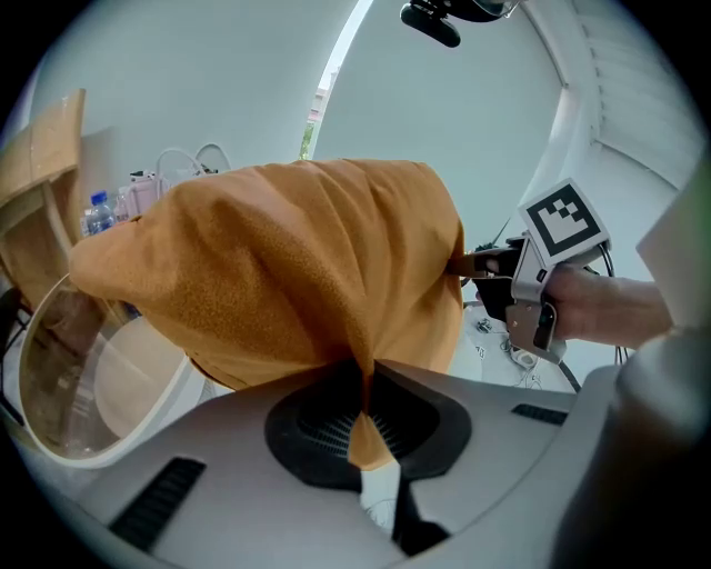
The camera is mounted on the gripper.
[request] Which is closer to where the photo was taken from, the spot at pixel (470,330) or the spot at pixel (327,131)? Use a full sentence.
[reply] Out of the spot at pixel (470,330) and the spot at pixel (327,131), closest to the camera is the spot at pixel (327,131).
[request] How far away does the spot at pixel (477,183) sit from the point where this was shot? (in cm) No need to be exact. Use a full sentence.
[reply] From the viewpoint of this photo, the spot at pixel (477,183) is 84 cm away.
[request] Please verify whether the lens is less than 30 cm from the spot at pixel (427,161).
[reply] no
